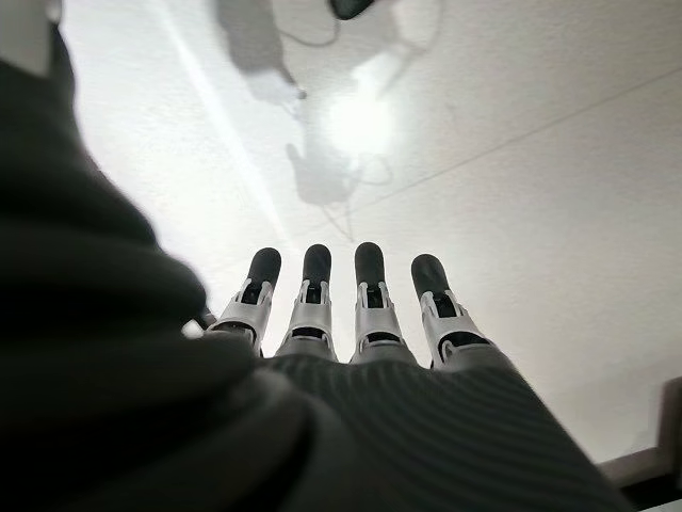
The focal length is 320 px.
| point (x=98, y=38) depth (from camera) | 36.0 centimetres |
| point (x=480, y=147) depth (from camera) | 39.6 centimetres |
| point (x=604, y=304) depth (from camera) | 50.8 centimetres |
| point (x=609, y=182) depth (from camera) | 41.0 centimetres |
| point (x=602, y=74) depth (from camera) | 34.5 centimetres |
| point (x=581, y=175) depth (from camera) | 40.7 centimetres |
